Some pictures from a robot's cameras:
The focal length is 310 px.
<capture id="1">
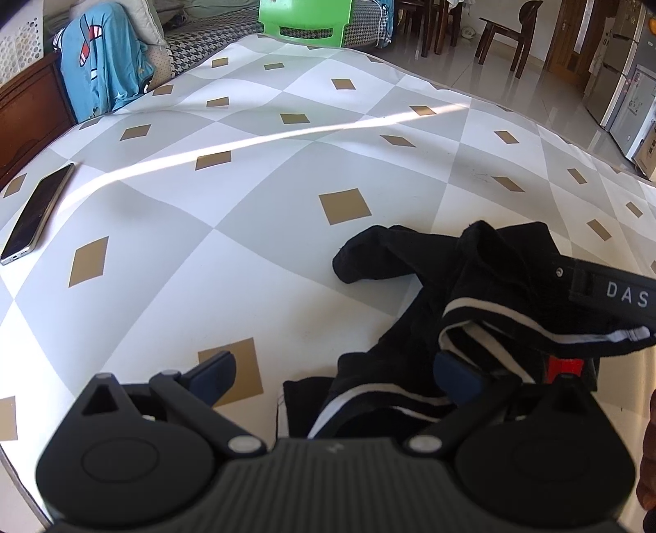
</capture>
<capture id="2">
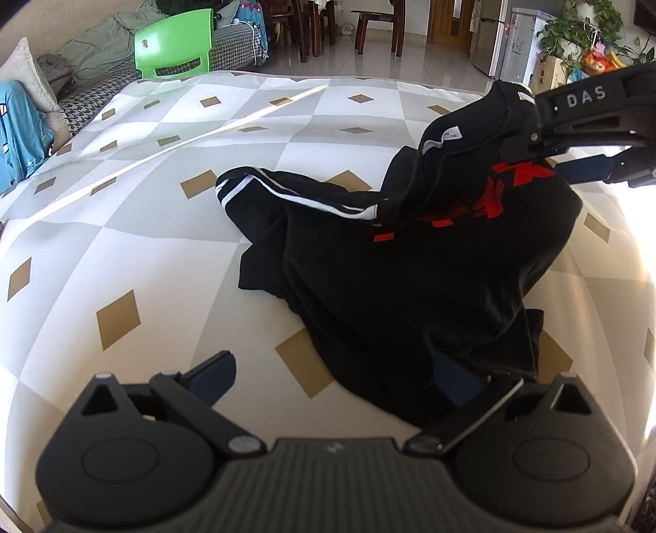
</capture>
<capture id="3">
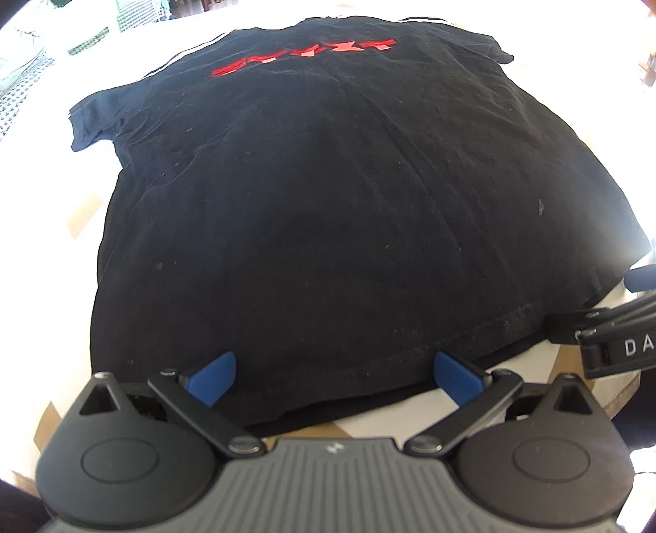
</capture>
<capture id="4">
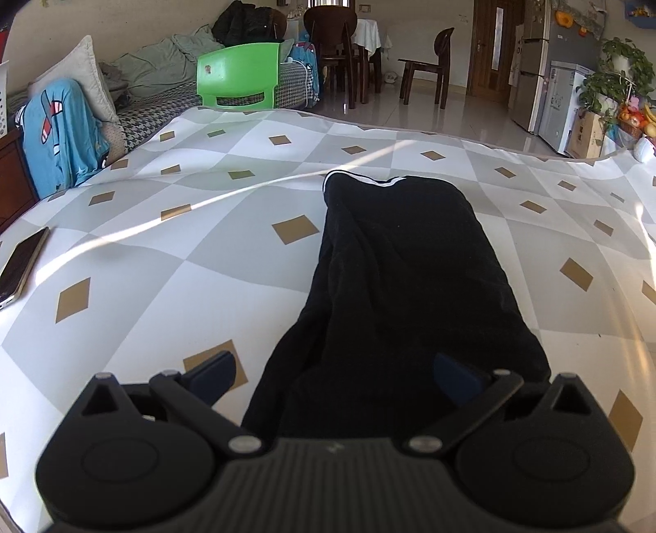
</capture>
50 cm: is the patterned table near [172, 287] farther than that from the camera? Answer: No.
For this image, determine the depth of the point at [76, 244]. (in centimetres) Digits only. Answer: 28.1
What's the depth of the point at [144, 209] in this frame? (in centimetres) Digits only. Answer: 37.2
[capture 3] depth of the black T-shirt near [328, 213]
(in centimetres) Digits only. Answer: 18.1
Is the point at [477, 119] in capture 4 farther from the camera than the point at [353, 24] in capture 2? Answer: No.
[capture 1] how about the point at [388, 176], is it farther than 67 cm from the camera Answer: No.
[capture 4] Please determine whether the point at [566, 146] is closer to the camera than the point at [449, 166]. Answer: No.
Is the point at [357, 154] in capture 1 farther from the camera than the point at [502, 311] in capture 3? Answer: Yes.
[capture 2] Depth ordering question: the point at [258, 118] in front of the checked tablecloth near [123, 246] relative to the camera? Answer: No.
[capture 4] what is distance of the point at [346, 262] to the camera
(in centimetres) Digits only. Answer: 24.0
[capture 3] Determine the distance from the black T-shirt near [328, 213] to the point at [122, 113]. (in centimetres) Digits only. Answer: 29.6
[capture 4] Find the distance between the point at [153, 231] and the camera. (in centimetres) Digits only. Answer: 31.8
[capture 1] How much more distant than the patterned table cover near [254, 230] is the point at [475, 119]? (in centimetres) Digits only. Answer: 23.6
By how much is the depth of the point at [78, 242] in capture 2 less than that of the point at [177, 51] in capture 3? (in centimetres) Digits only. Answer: 10.5
